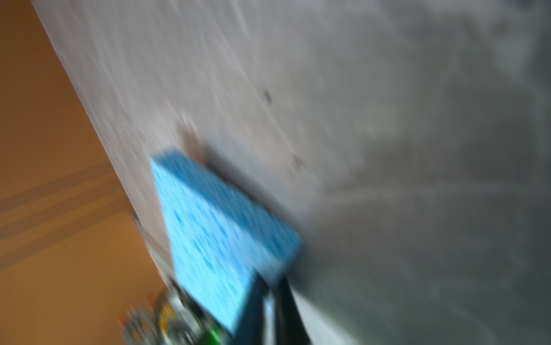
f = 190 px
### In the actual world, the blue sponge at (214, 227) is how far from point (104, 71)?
16.2 centimetres.

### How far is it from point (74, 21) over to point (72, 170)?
27.0 centimetres.

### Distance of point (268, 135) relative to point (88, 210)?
43.8 centimetres.

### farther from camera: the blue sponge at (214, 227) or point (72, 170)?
Point (72, 170).

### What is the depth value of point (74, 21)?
15.5 centimetres.

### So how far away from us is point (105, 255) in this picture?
38.0 centimetres.

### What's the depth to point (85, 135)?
33.0 centimetres.

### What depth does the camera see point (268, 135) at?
6.7 centimetres.

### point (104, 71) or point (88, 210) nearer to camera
Point (104, 71).

